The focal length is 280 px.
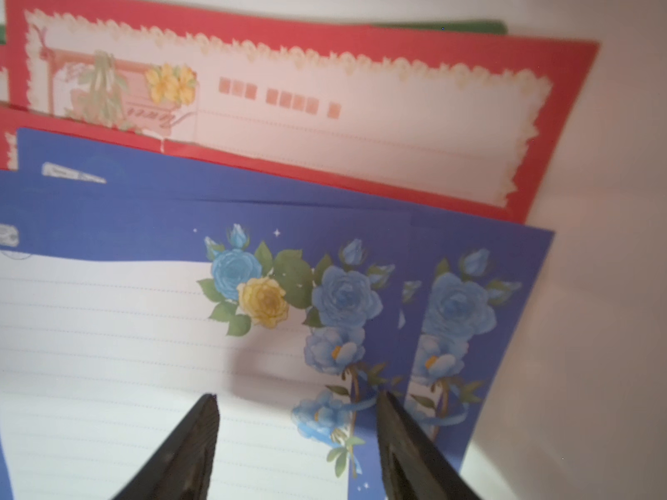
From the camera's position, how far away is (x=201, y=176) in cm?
8.6

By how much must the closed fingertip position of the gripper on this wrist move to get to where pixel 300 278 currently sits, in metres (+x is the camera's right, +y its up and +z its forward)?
(-0.001, 0.041, 0.001)

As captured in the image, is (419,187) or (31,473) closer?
(419,187)

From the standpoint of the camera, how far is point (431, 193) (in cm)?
9.1

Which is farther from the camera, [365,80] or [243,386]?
[243,386]

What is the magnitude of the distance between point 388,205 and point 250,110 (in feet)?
0.17

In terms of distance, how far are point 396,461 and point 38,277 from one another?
5.26 inches

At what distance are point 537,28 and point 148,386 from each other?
0.17 metres

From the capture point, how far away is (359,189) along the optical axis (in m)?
0.09

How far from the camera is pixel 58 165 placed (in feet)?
0.27

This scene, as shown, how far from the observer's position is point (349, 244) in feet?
0.30

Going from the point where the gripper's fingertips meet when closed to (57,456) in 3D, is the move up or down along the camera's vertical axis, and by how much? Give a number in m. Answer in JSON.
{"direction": "down", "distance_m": 0.035}

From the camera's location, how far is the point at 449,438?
0.349ft

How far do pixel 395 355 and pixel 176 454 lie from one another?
0.231ft

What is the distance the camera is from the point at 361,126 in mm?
87

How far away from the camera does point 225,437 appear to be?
0.361 ft

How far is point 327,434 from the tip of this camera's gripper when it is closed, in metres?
0.02

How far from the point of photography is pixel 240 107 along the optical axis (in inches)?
3.31

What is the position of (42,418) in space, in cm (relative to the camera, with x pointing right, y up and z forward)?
(-12.3, -6.7, 10.4)

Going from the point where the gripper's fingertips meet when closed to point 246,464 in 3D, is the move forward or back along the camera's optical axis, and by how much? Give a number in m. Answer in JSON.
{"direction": "forward", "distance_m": 0.019}

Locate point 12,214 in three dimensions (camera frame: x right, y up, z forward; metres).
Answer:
(-0.113, 0.012, 0.085)

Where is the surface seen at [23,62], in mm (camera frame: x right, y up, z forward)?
(-99, 56, 77)

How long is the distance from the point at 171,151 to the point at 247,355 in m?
0.07

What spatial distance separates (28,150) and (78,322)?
58mm
